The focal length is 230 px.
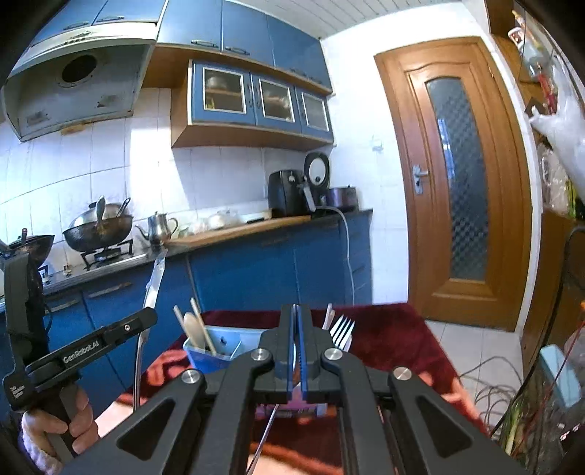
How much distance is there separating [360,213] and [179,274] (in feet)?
3.68

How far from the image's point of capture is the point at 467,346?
0.93 m

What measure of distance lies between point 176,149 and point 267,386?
1316mm

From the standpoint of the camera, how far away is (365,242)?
1483 mm

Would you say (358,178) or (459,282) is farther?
(358,178)

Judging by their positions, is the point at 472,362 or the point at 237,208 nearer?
the point at 472,362

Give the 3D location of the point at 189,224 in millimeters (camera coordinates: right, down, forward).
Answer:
(-518, -146, 1028)

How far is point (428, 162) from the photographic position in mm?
1089

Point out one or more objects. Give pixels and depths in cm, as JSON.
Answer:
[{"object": "light blue utensil holder", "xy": [219, 346], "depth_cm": 31.0}, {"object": "dark red patterned cloth", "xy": [394, 339], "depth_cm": 38.0}, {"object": "wooden spoon", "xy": [195, 329], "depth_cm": 28.9}, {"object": "knife", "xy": [155, 281], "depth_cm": 20.4}, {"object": "fork", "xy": [344, 332], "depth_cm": 24.7}, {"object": "wooden door", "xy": [460, 182], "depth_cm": 98.9}]

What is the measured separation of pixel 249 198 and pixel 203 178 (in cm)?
34.1

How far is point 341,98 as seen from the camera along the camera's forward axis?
1.36 meters

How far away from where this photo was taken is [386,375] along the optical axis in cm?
6.9

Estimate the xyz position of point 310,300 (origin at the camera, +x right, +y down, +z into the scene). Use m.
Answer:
(0.089, 0.235, 1.108)

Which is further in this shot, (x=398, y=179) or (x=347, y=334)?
(x=398, y=179)

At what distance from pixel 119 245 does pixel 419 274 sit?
164.8 centimetres

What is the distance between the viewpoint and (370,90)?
119.3 centimetres

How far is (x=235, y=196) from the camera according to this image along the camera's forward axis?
132.7 cm

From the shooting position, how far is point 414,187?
1.20m
